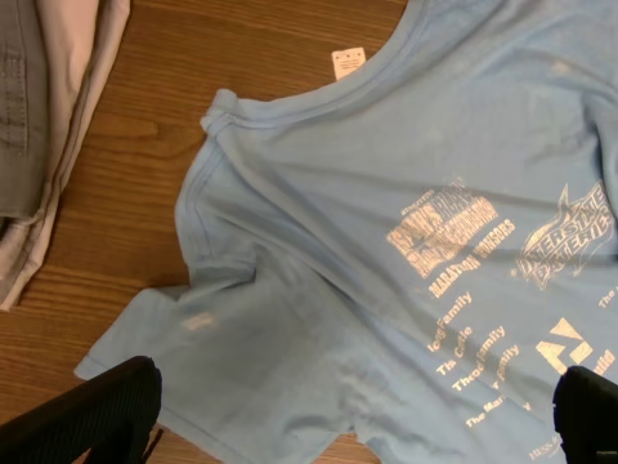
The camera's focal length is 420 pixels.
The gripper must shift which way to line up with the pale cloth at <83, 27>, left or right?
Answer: left
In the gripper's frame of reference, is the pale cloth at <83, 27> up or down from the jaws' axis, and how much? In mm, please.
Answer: up by 74 mm
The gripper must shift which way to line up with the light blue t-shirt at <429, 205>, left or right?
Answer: right
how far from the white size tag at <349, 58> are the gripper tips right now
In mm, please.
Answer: 296 mm
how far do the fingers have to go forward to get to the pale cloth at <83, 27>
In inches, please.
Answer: 9.5 in
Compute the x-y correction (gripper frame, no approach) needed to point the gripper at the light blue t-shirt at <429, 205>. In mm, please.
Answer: right by 56 mm; down by 59 mm
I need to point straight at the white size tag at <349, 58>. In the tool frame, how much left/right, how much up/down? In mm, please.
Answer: left by 9 mm; up by 51 mm
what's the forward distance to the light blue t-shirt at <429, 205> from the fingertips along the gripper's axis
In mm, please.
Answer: 249 mm
